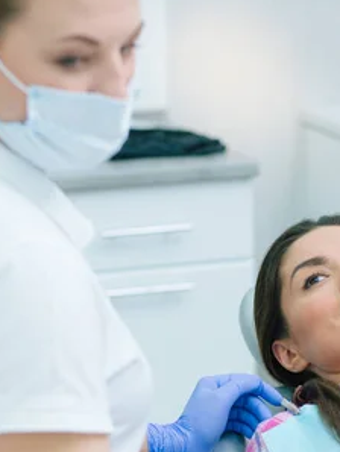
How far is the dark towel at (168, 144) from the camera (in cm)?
265.8
